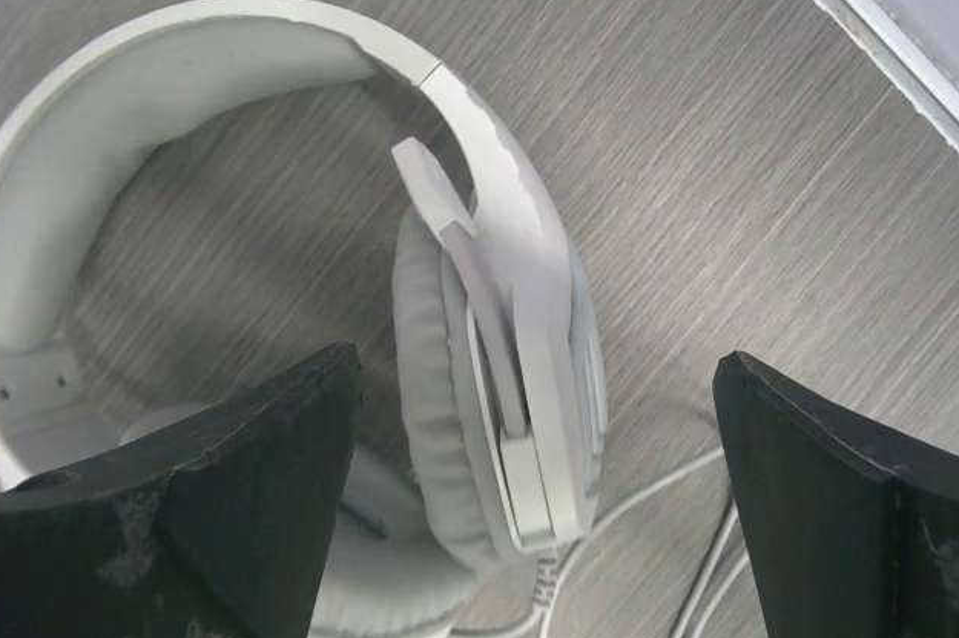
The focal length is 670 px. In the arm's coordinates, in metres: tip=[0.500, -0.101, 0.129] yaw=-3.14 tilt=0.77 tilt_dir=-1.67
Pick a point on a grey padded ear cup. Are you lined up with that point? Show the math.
Grey padded ear cup: at (436, 378)
Going straight down, the gripper lands at: (529, 350)
Error right in the picture ≈ -0.023 m
Error up in the picture ≈ -0.008 m
Picture right, in the arm's axes = (cos(yaw), sin(yaw)) = (cos(-3.14), sin(-3.14)) = (-1.000, -0.002)
Picture up, in the arm's axes = (-sin(yaw), cos(yaw)) = (0.002, -1.000)
Move = error right × picture right + error up × picture up = -0.023 × (-1.000, -0.002) + (-0.008) × (0.002, -1.000) = (0.023, 0.008) m
New position = tip + move = (0.500, -0.101) + (0.023, 0.008) = (0.523, -0.093) m
Distance to move = √(0.023² + 0.008²) = 0.024 m
Lined up (within 0.02 m)? 0.024 ≥ 0.02, so no
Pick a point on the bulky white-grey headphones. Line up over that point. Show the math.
Bulky white-grey headphones: at (496, 332)
Going straight down, the gripper lands at: (529, 350)
Error right in the picture ≈ -0.008 m
Error up in the picture ≈ 0.004 m
Picture right, in the arm's axes = (cos(yaw), sin(yaw)) = (cos(-3.14), sin(-3.14)) = (-1.000, -0.002)
Picture up, in the arm's axes = (-sin(yaw), cos(yaw)) = (0.002, -1.000)
Move = error right × picture right + error up × picture up = -0.008 × (-1.000, -0.002) + 0.004 × (0.002, -1.000) = (0.008, -0.004) m
New position = tip + move = (0.500, -0.101) + (0.008, -0.004) = (0.508, -0.105) m
Distance to move = √(0.008² + (-0.004)²) = 0.009 m
Lined up before moving (within 0.02 m)? 0.009 < 0.02, so yes
